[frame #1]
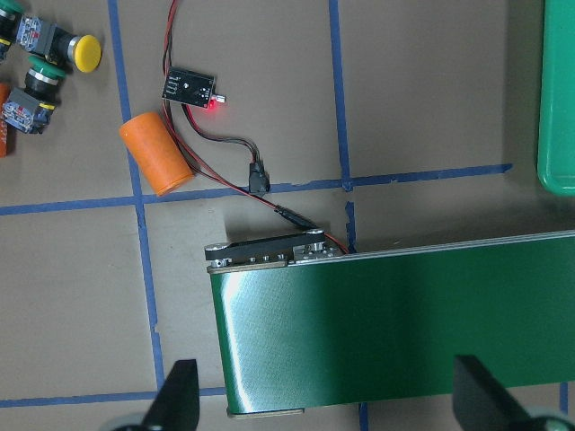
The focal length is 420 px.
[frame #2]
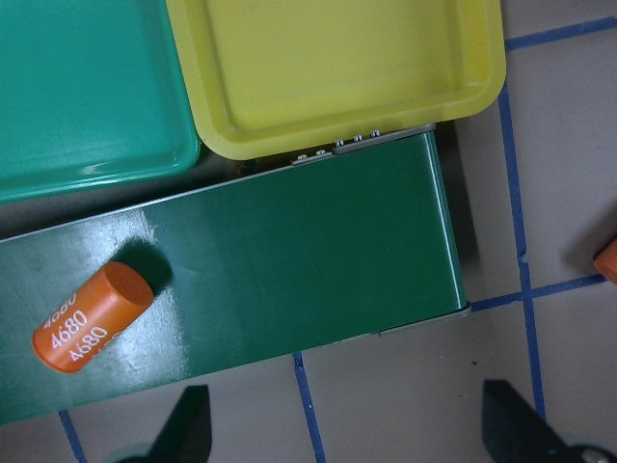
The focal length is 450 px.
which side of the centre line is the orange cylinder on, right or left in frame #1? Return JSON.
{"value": "left"}

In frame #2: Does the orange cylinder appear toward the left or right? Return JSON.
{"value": "left"}

